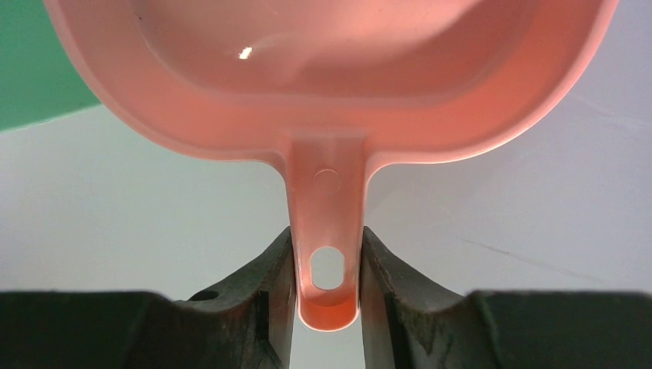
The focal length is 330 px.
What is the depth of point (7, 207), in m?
0.300
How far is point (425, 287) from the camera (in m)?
0.076
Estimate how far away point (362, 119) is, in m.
0.110
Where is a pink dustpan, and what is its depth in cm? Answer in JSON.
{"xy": [331, 88], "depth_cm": 12.0}
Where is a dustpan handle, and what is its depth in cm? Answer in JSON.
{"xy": [324, 174], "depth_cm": 10.6}
